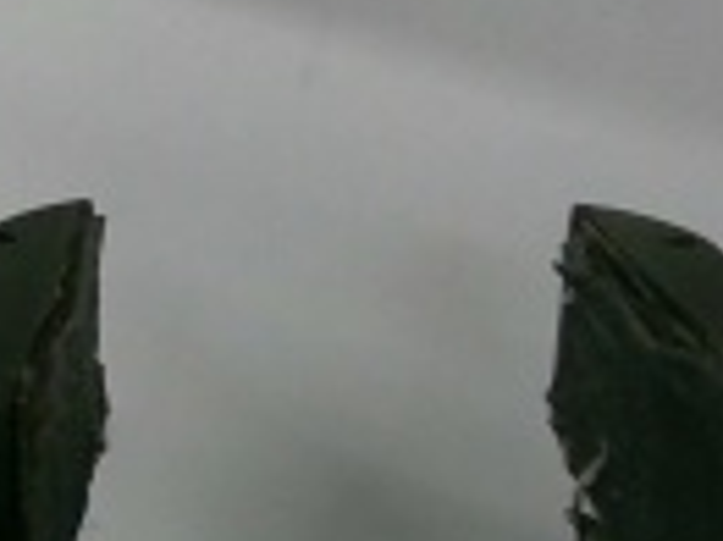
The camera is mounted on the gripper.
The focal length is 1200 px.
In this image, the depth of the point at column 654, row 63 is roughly 15.8 cm.
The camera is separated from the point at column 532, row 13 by 16.2 cm.
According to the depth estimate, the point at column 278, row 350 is 14.0 cm from the camera.
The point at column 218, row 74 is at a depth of 15.8 cm.
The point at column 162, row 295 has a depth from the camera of 14.3 cm.
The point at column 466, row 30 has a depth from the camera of 16.1 cm.
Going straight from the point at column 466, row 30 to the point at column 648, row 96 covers 2.5 cm.
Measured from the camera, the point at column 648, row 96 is 15.5 cm away.
